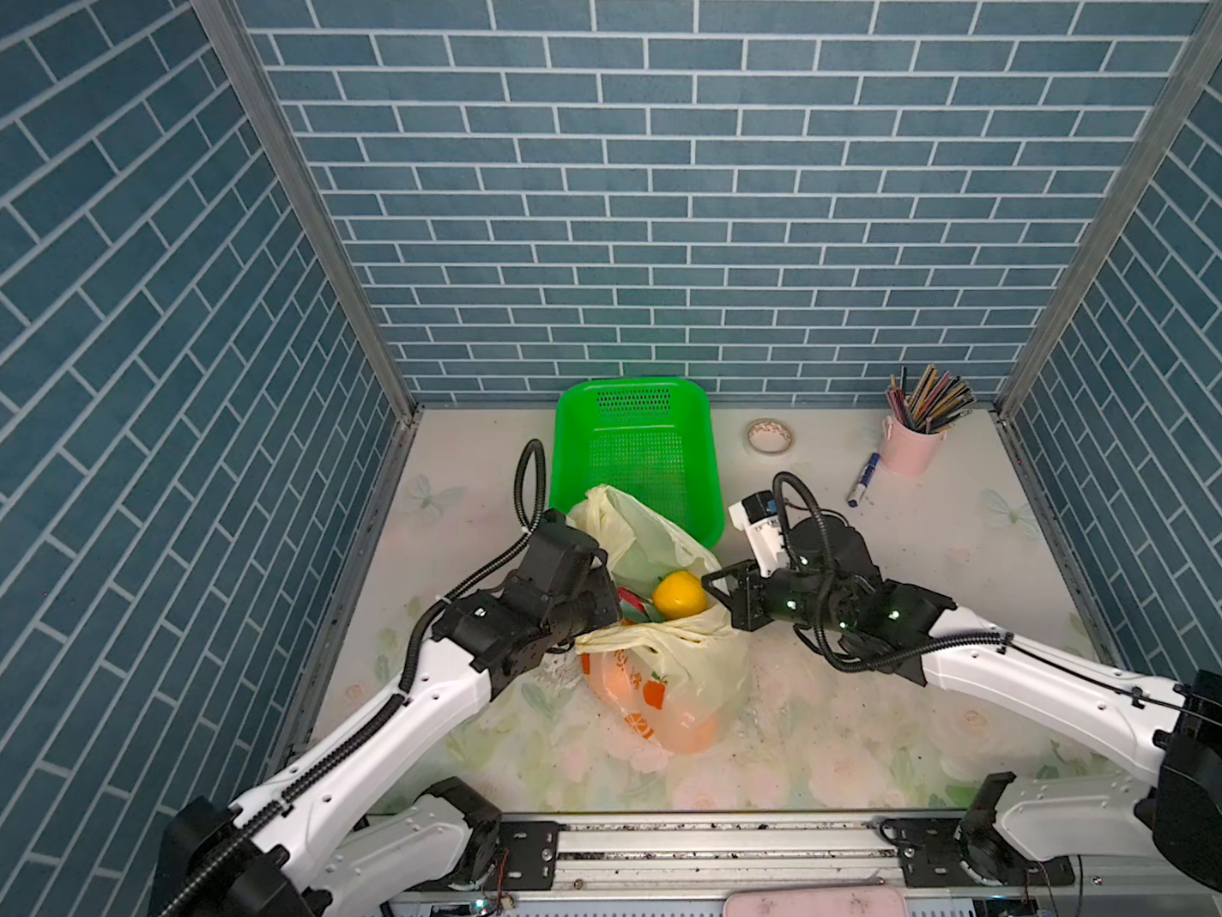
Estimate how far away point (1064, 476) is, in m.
1.105
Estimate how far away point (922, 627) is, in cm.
57.0
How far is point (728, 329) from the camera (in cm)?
113.1
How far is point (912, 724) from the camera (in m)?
0.859
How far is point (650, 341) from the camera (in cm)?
115.5
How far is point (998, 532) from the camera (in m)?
1.075
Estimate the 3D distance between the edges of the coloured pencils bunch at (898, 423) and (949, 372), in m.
0.120
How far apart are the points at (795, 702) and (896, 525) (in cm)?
37.0
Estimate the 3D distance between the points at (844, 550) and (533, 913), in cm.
55.3
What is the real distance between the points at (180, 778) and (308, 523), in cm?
36.7
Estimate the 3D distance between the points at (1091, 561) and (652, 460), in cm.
74.9
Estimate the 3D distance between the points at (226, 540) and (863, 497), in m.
0.930
